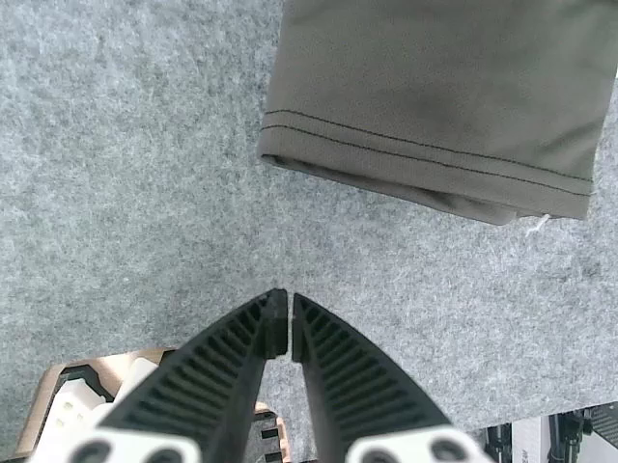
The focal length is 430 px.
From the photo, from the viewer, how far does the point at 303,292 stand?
256 millimetres

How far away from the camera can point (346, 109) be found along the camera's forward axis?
19.0 cm

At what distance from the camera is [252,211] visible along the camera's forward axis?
0.790ft

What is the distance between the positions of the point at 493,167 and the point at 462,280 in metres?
0.099

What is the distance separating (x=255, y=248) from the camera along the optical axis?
0.805 ft

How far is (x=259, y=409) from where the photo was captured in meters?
0.267

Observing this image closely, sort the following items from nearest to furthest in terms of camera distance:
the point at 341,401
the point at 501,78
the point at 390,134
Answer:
the point at 341,401 < the point at 390,134 < the point at 501,78

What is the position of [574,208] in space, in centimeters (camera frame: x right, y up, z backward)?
(11.1, 1.0, -19.1)

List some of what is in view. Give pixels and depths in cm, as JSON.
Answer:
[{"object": "folded olive shirt", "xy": [435, 96], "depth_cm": 20.5}]

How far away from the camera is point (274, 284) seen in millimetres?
252

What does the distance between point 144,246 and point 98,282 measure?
0.031 m

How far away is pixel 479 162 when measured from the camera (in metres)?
0.192

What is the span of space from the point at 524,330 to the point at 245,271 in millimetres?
185

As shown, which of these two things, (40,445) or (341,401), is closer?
(341,401)

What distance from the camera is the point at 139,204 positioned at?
0.758ft

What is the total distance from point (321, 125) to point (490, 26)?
10.8cm

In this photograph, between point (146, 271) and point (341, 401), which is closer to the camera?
point (341, 401)

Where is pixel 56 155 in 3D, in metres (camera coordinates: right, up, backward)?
(-0.132, 0.039, -0.220)
